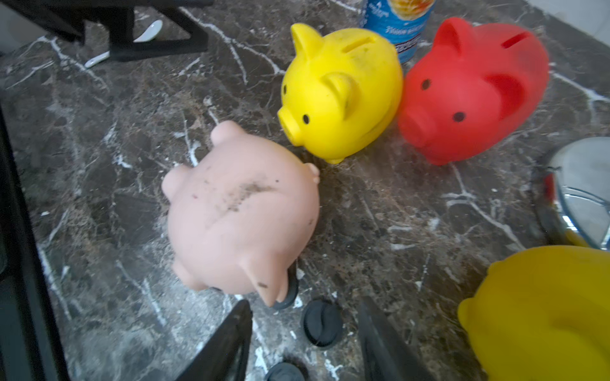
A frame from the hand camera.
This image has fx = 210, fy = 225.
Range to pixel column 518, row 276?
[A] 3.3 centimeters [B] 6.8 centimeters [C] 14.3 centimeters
[C] 14.3 centimeters
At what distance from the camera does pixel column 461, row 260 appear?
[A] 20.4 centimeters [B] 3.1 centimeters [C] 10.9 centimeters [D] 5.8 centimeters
[A] 20.4 centimeters
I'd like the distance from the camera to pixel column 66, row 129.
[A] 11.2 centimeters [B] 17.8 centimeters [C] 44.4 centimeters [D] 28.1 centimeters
[D] 28.1 centimeters
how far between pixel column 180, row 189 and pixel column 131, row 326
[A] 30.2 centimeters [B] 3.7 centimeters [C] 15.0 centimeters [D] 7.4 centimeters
[C] 15.0 centimeters
